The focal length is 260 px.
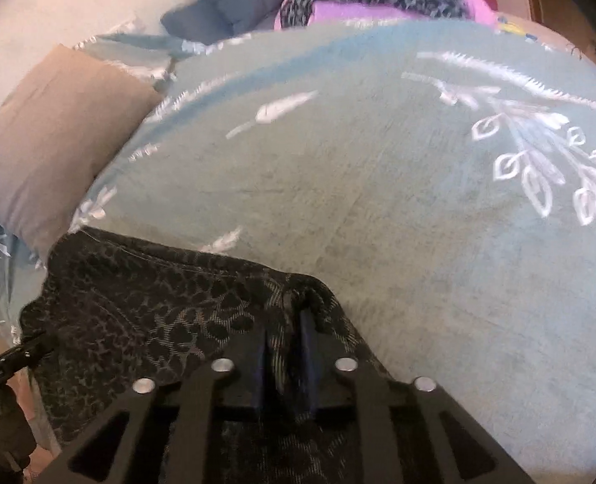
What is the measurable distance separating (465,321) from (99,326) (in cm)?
24.6

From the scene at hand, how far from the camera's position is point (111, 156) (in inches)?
15.52

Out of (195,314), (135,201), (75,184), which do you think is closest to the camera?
(195,314)

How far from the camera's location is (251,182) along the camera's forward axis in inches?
8.00

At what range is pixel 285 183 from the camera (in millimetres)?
190

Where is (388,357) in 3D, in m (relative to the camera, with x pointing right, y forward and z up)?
(0.044, 0.107, -0.054)

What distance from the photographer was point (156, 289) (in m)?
0.156

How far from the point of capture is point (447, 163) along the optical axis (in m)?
0.155

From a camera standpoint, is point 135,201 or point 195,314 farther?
point 135,201

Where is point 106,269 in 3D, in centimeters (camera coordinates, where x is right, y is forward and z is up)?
(-16.8, 17.8, -2.3)

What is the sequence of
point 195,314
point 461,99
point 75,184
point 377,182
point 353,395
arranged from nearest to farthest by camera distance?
point 353,395 → point 195,314 → point 377,182 → point 461,99 → point 75,184

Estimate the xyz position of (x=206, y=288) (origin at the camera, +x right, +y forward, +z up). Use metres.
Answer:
(-0.053, 0.141, -0.027)

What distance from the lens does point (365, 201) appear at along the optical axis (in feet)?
0.521

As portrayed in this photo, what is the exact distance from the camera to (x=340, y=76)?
261 millimetres

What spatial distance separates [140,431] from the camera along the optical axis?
42 millimetres

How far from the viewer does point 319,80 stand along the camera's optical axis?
26.8cm

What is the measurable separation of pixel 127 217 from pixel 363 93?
294 mm

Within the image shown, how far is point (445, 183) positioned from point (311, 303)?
118 millimetres

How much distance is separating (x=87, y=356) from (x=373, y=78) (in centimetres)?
39.0

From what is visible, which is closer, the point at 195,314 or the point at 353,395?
the point at 353,395

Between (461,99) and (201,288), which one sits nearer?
(201,288)

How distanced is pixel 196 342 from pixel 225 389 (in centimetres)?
6.6

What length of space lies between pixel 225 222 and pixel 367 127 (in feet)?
0.464
